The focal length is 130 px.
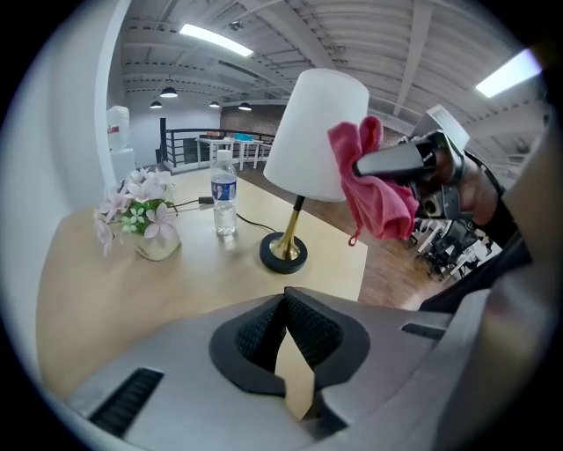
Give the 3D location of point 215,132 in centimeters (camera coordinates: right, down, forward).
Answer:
(-141.0, -192.0, 227.5)

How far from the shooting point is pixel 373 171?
0.115 metres

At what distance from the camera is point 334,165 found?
0.520 ft

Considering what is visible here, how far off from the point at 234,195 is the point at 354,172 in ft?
0.873

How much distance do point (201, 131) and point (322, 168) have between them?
3.738 m

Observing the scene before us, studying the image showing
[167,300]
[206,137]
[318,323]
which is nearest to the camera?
[318,323]

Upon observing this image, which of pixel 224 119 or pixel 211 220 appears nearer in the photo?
pixel 211 220

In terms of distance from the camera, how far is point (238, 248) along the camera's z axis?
1.119 ft

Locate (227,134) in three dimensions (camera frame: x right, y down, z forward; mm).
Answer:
(-1538, -2515, 3136)

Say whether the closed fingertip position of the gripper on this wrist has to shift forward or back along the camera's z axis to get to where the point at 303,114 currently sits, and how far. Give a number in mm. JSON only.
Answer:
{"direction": "forward", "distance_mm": 32}

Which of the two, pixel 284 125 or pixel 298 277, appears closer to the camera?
pixel 284 125

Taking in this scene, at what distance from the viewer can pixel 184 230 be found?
34.2 centimetres

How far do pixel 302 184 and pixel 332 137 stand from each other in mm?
68

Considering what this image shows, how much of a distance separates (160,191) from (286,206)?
45.7 centimetres

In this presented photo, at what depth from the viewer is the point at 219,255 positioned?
30.9 cm

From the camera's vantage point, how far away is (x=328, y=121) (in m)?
0.135

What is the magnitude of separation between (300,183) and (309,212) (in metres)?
2.080

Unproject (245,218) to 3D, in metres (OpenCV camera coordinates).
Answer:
(-0.128, -0.021, 0.453)

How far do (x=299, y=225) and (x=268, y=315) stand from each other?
0.413 m

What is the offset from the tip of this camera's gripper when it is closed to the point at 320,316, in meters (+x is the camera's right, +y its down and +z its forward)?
(0.015, 0.003, -0.041)

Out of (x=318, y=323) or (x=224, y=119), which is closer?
(x=318, y=323)

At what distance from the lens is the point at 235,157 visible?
3555 mm

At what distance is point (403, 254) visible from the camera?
5.812 ft

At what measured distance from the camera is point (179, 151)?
2593 mm

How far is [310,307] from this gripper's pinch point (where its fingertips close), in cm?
3.5

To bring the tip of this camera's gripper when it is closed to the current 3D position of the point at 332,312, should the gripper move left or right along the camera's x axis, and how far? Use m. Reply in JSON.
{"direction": "right", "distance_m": 0.022}

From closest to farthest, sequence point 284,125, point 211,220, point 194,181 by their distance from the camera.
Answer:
point 284,125
point 211,220
point 194,181
